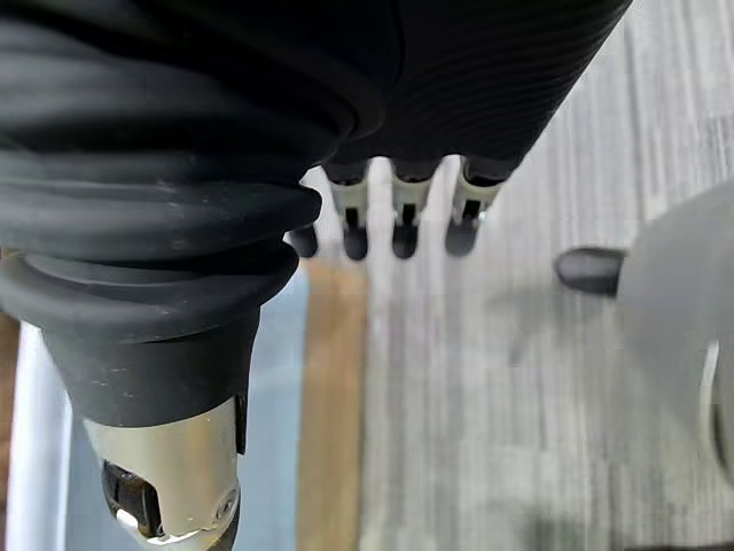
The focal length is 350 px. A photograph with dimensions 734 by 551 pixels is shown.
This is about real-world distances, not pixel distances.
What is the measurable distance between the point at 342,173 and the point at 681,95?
0.608 metres

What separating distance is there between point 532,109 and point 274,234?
65 millimetres

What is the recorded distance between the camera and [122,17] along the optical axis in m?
0.038

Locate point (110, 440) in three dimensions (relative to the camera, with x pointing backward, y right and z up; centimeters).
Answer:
(-6.5, -4.6, -2.8)

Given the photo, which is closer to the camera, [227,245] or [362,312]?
[227,245]

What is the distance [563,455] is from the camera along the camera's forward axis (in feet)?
1.650

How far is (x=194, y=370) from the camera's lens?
0.204 ft

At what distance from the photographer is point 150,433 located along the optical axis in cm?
6.4

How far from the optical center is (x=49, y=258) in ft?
0.158

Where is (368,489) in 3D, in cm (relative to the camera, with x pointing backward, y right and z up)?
(-63.5, 2.0, -36.2)

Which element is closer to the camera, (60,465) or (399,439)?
(60,465)

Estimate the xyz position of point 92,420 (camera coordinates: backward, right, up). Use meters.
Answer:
(-0.064, -0.049, -0.024)

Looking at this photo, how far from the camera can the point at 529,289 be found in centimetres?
53.4

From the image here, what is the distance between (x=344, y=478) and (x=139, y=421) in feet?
2.177

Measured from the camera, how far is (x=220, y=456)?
3.05 inches

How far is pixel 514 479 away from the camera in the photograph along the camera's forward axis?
52.9cm

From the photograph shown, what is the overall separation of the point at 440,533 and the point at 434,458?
0.118 metres

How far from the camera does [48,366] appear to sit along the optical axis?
0.224m

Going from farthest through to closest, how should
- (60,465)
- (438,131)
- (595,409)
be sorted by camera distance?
(595,409), (60,465), (438,131)

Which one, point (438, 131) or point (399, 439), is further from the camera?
point (399, 439)

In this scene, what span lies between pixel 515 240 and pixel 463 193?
1.523ft

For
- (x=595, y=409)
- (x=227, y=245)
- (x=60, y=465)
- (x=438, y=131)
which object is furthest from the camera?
(x=595, y=409)

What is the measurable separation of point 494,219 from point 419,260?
0.454 ft
